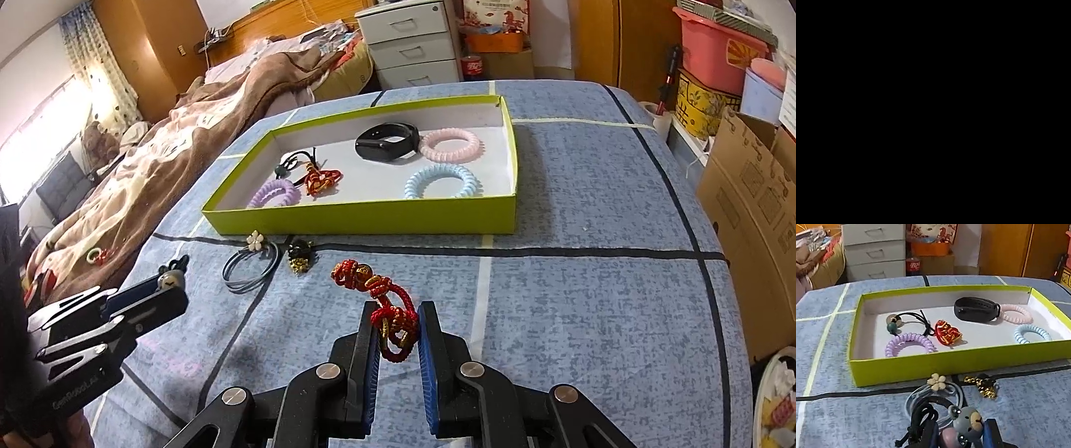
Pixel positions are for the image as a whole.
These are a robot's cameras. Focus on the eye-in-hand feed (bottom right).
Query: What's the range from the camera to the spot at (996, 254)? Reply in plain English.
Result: By my estimate, the spot at (996, 254) is 1.419 meters from the camera.
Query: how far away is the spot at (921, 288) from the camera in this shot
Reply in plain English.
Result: The spot at (921, 288) sits 0.323 meters from the camera.
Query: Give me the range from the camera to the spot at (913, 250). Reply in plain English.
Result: From where the picture was taken, the spot at (913, 250) is about 1.523 meters away.
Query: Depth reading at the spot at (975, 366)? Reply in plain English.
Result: From where the picture was taken, the spot at (975, 366) is about 0.219 meters away.
